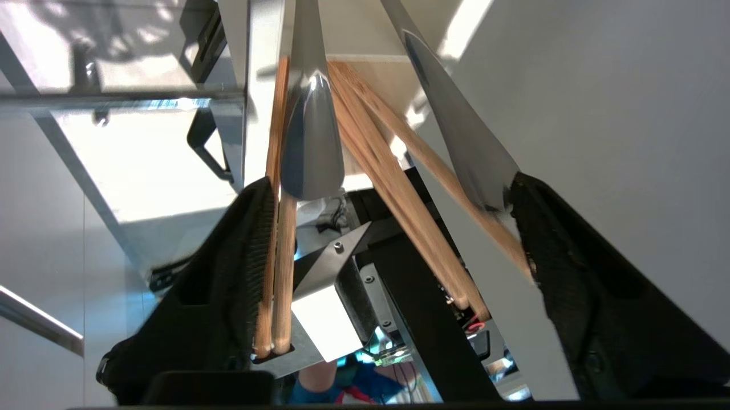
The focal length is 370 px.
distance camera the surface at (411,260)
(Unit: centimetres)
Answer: Estimated at 40.5 centimetres.
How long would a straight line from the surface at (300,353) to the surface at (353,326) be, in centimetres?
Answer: I'd say 9.2 centimetres.
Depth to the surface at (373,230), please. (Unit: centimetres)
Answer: It's roughly 43.3 centimetres from the lens.
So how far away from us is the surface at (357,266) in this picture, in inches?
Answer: 16.2 inches or so.
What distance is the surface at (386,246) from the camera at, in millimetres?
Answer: Roughly 409 millimetres.
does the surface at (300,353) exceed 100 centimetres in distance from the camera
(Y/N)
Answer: N
